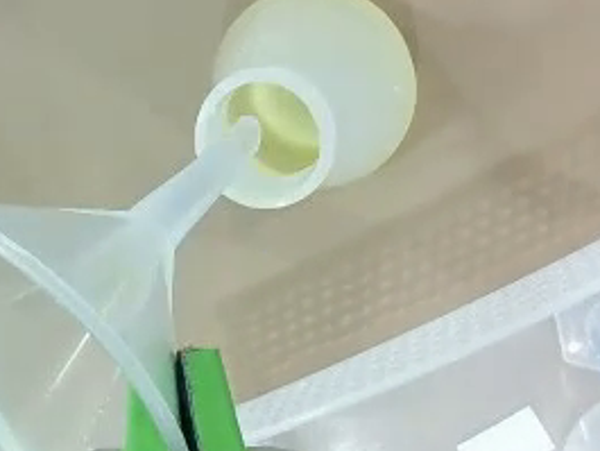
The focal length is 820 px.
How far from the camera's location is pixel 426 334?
1.439ft

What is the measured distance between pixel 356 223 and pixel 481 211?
2.69 inches

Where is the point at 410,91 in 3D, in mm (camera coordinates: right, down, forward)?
(57, -67, 411)

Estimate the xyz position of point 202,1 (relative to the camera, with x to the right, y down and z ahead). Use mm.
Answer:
(-50, -119, 425)

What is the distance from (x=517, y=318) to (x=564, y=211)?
8.4 cm

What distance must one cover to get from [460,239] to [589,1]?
144 millimetres

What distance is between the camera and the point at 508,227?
43.9 cm

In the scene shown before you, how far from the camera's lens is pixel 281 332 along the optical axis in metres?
0.474

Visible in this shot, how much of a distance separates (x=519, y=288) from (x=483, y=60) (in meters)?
0.120

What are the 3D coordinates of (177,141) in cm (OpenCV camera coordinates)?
(-6.7, -4.6, 45.0)

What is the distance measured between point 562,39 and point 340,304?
0.620 feet

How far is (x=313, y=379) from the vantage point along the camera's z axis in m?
0.469

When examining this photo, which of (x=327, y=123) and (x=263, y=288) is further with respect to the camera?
(x=263, y=288)

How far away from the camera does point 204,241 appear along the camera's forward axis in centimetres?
46.3

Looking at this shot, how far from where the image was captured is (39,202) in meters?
0.471

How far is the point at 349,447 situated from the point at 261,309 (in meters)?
0.103

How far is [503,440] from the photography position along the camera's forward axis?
0.475 m

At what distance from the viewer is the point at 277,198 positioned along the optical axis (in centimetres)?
28.0

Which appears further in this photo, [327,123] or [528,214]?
[528,214]

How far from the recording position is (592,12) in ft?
1.316
